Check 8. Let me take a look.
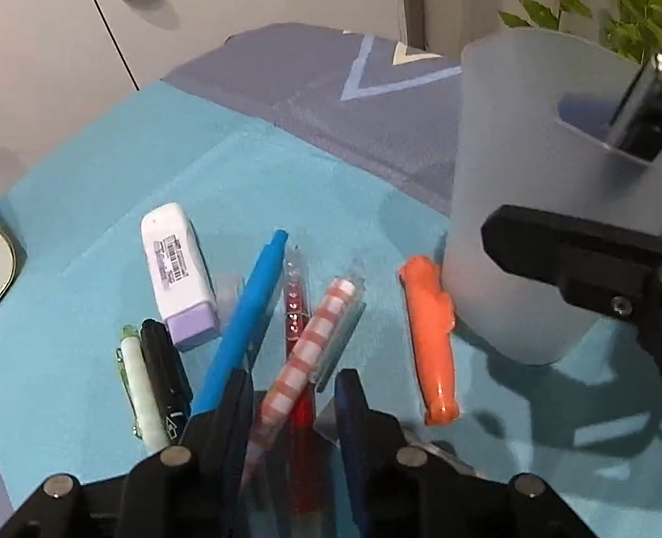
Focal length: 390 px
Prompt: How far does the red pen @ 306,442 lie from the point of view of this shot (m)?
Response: ~0.120 meters

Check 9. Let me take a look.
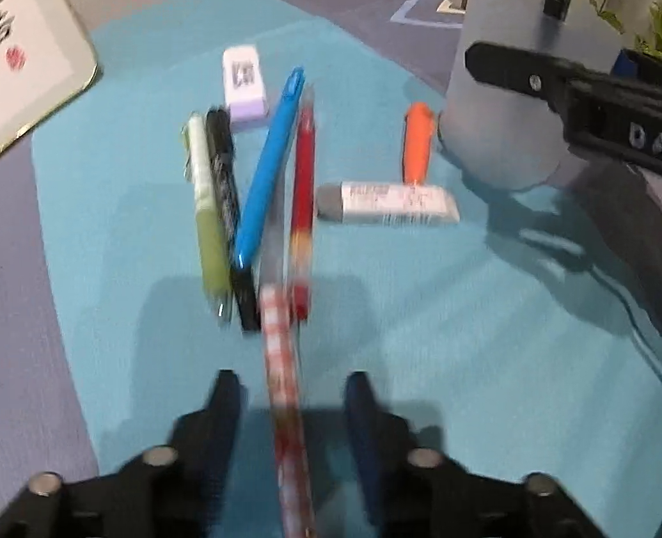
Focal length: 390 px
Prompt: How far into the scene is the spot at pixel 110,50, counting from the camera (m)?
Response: ~0.277 meters

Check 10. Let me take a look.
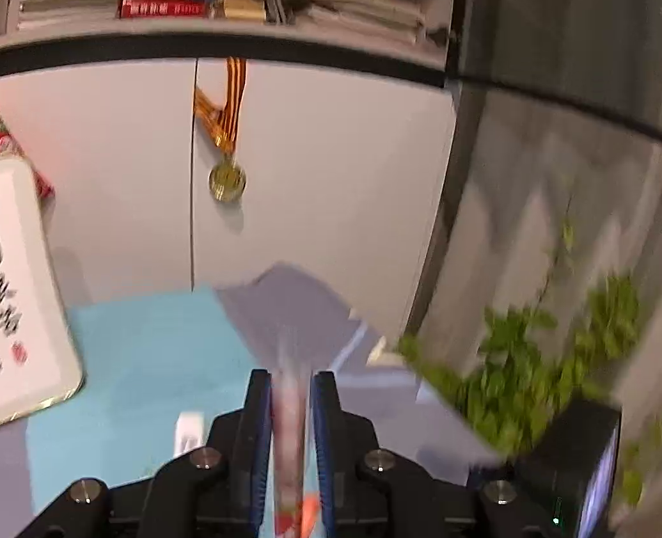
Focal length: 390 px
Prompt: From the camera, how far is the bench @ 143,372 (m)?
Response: ~0.358 meters

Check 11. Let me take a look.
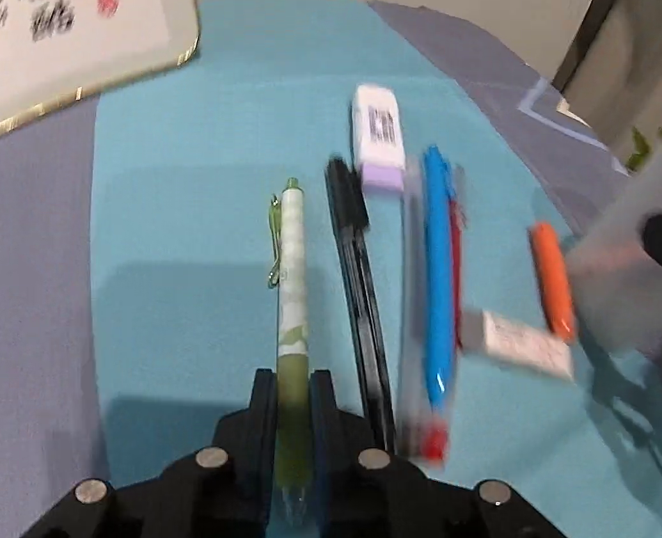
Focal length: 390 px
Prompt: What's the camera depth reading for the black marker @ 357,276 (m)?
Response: ~0.149 meters

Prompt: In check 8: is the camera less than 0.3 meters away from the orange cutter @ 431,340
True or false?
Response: true

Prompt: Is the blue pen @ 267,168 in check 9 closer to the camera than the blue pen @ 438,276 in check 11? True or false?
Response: false

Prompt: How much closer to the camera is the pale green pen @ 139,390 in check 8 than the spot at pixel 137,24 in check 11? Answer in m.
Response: 0.051 meters

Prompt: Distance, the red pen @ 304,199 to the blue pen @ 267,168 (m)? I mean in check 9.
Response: ~0.022 meters

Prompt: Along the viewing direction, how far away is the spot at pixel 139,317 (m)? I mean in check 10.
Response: ~0.437 meters

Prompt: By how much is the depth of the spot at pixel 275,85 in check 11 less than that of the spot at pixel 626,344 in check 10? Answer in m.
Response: 0.312 meters

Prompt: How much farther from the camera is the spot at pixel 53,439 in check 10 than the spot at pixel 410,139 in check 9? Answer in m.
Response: 0.062 meters

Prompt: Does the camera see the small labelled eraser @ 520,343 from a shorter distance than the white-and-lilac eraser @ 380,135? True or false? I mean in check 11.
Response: true

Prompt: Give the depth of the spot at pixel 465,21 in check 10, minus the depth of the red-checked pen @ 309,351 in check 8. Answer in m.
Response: 0.537 meters

